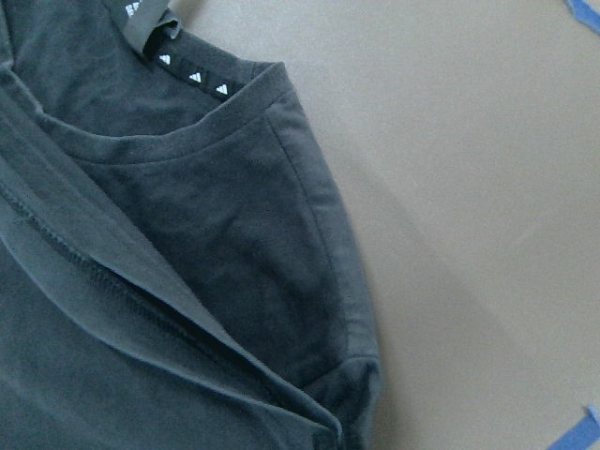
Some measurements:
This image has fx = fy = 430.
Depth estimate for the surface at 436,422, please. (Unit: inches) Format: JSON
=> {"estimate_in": 7.8}
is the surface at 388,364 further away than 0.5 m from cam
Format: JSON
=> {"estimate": false}
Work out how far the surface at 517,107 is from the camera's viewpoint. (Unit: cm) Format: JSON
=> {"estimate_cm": 21.1}
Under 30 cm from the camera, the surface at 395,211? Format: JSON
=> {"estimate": true}
